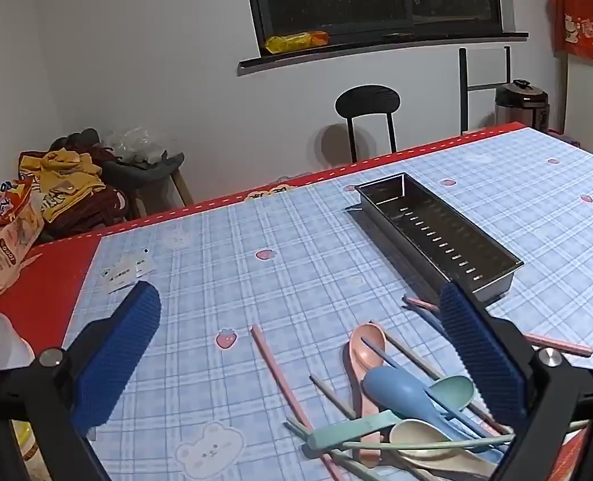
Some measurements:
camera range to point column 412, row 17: 134.9cm
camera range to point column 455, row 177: 60.4cm
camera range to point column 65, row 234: 71.2cm
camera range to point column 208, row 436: 28.6cm
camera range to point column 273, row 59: 120.2cm
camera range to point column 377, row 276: 43.4cm
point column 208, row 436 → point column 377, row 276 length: 27.5cm
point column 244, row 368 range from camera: 35.1cm
